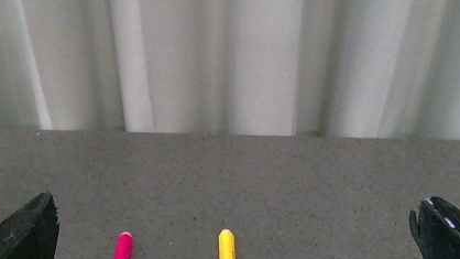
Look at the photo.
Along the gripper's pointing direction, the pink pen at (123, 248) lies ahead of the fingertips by 23.4 centimeters.
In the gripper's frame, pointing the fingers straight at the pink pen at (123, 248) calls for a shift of 7.9 centimeters left and 27.0 centimeters down.
